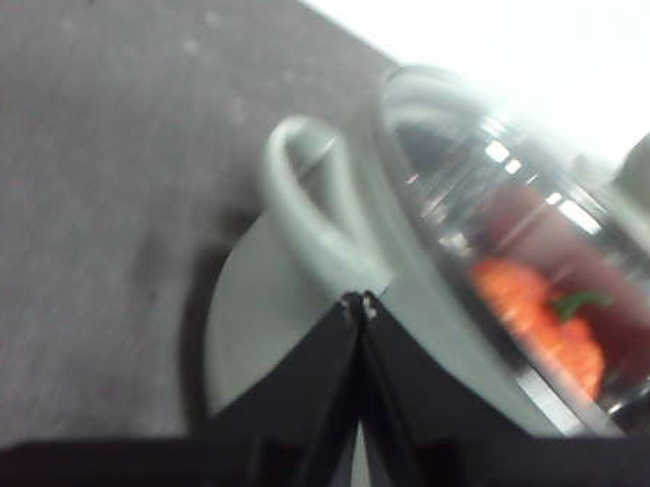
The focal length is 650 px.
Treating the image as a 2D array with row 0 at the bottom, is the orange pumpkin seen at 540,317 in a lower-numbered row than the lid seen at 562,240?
yes

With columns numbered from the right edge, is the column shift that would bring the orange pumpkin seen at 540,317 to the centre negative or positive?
positive

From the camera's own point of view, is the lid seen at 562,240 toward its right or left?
right

